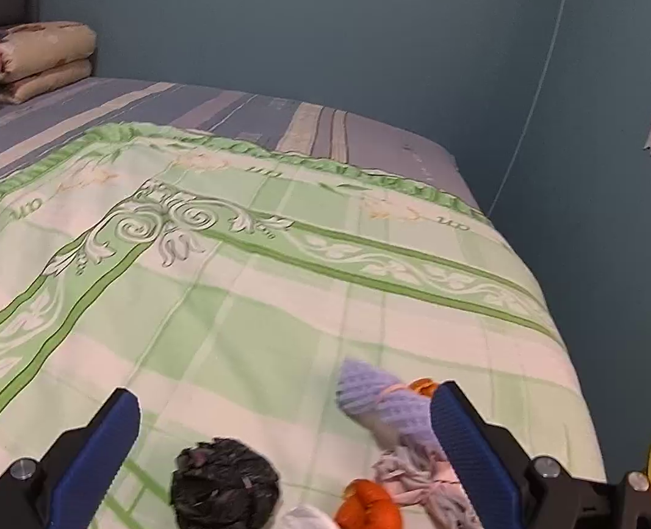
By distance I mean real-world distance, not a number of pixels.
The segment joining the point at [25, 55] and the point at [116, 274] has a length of 133.2 cm.
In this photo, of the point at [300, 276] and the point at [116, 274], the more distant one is the point at [300, 276].
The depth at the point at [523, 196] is 140.3 cm.
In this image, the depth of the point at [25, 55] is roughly 91.6 cm.
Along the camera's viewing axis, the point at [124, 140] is 67.9 cm out.
